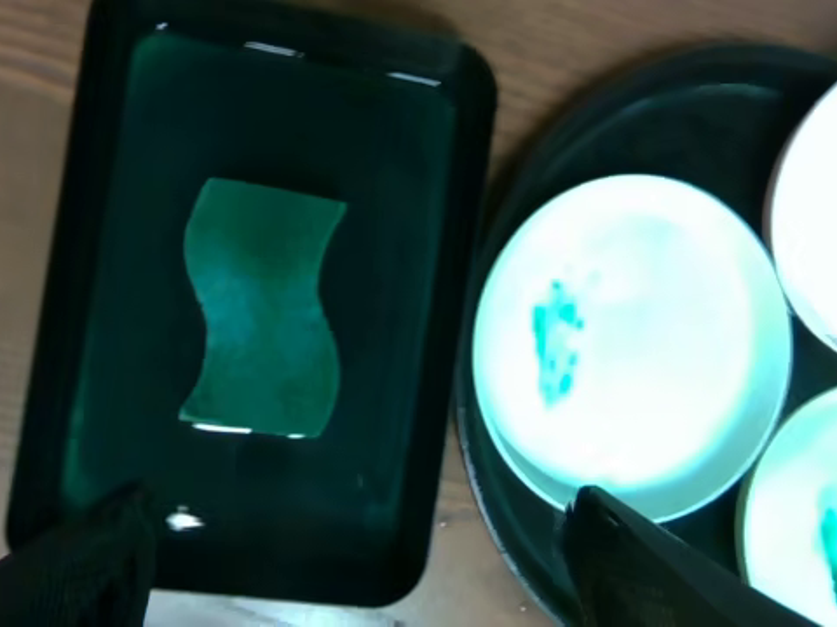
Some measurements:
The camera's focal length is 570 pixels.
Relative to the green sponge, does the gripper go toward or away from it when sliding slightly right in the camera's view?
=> away from
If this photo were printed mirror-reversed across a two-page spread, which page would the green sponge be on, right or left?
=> right
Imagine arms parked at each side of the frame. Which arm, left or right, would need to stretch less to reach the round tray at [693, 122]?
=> right
